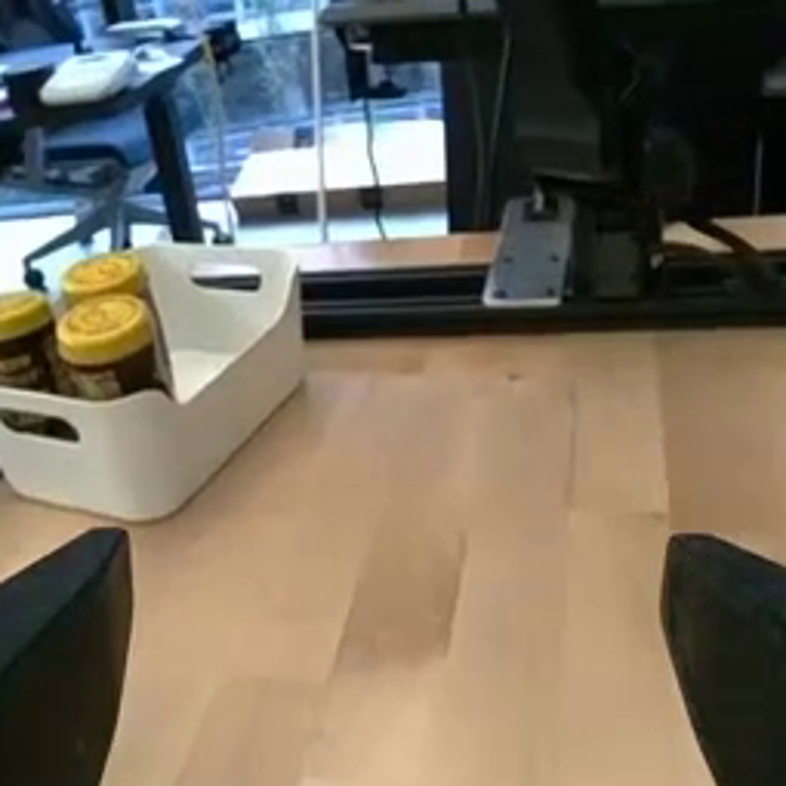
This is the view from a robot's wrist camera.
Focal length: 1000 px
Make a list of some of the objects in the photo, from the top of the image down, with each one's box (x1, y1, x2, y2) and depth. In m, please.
1. jar with yellow lid: [62, 253, 173, 388]; 0.554 m
2. jar with yellow lid: [59, 293, 166, 401]; 0.500 m

